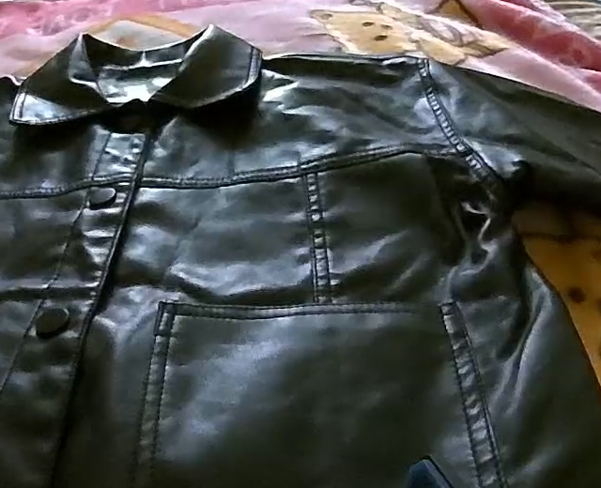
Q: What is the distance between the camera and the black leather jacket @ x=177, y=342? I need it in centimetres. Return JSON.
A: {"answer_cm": 24.0}
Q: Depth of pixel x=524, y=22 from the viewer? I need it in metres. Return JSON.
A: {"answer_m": 0.560}
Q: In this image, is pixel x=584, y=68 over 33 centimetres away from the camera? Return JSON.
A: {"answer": true}
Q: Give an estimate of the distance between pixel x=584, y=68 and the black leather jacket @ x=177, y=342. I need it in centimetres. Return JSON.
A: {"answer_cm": 48.2}
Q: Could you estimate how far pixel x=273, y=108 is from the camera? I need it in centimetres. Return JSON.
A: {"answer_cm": 40.3}
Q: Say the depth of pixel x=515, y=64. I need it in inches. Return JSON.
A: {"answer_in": 19.4}
